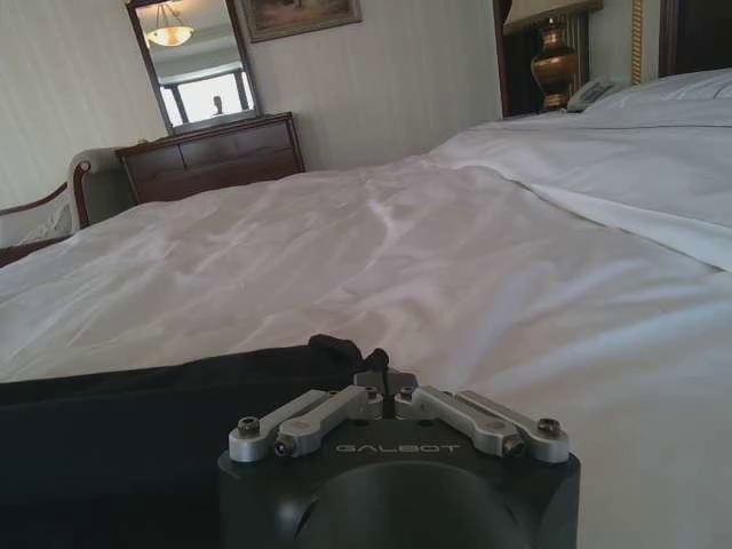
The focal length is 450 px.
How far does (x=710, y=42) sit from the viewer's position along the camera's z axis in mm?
1487

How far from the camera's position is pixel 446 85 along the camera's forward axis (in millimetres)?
3263

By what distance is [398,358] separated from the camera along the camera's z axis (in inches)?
13.06

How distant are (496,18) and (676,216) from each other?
3.26m

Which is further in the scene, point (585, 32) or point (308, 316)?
point (585, 32)

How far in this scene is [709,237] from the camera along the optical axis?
13.81 inches

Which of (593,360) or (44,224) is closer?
(593,360)

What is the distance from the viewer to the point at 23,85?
3055 millimetres

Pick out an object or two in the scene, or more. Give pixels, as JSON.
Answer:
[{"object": "black cloth", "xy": [137, 422]}]

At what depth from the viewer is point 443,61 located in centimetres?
321.0

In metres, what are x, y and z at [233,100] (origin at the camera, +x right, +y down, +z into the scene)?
(-0.904, -1.271, 3.166)

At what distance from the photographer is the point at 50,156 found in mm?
3213

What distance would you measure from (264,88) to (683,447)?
341.5 centimetres

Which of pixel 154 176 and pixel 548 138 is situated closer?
pixel 548 138

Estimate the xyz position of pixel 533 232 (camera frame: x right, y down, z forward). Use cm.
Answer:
(19.3, -5.2, 50.3)

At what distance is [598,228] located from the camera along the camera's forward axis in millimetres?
485

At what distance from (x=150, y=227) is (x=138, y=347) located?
0.78 metres

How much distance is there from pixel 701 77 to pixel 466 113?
2176mm
